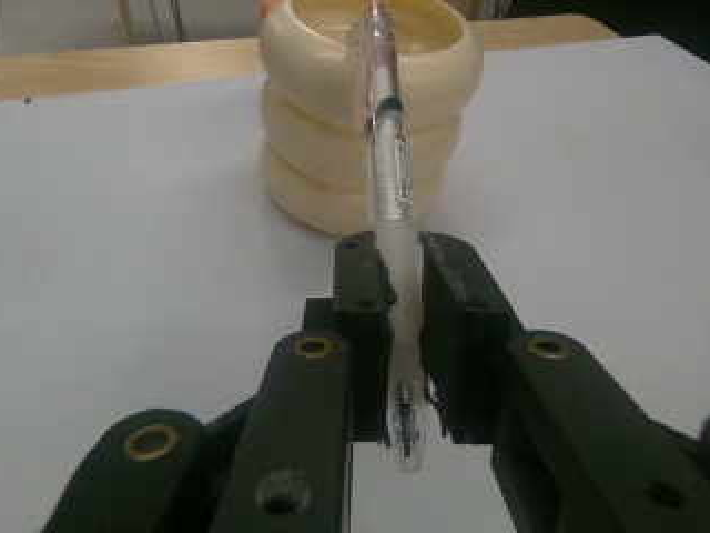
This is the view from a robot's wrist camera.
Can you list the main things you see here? A pen, a ringed container, gripper jaws, a table
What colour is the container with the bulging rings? It is a creamy, pale yellow colour.
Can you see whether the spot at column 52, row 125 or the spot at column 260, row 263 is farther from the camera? the spot at column 52, row 125
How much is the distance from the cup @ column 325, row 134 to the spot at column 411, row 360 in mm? 139 millimeters
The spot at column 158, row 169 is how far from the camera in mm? 272 millimeters
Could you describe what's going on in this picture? A dark gripper is holding a clear pen upright between its two jaws. Behind it, a rounded container with stacked ring-like bulges stands on a pale surface. A strip of light wood runs along the back.
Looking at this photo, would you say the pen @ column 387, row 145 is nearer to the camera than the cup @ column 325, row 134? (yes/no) yes
